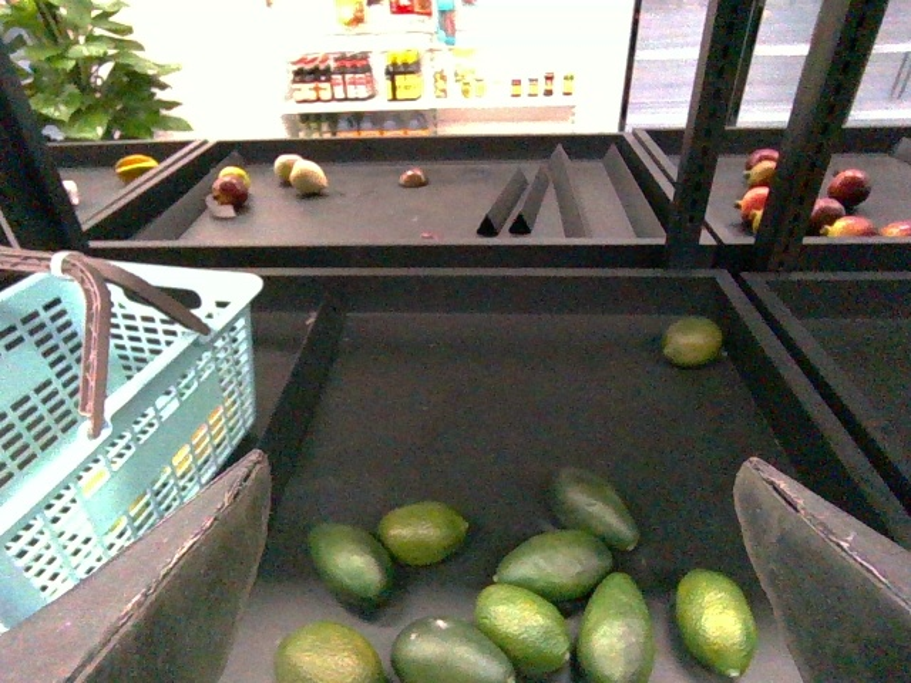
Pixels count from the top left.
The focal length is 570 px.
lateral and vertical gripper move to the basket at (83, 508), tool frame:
left 28.7 cm / down 24.4 cm
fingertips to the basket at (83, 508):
43.9 cm
